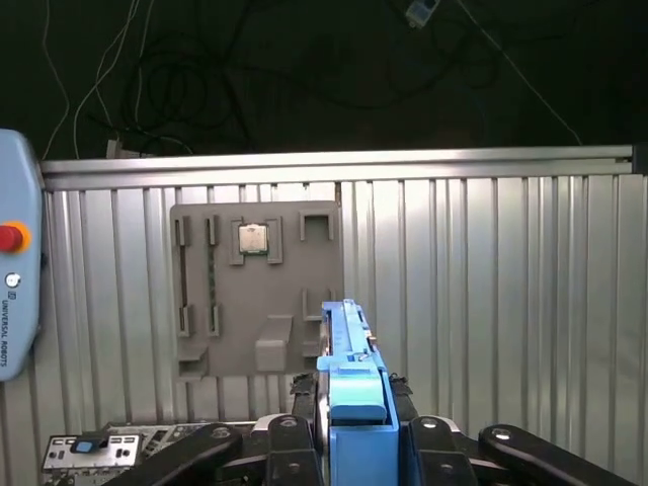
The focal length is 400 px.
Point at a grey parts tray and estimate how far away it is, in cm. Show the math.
Position in the image: (257, 265)
Endpoints: (174, 292), (342, 284)
Apparent size = √((342 - 174)² + (292 - 284)²) = 168 px
Real size ≈ 20.5 cm
Depth = focal length · real size / apparent size = 400 · 20.5 / 168 = 48.8 cm
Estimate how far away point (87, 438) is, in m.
0.376
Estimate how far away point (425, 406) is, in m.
0.520
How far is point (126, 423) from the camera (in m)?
0.509
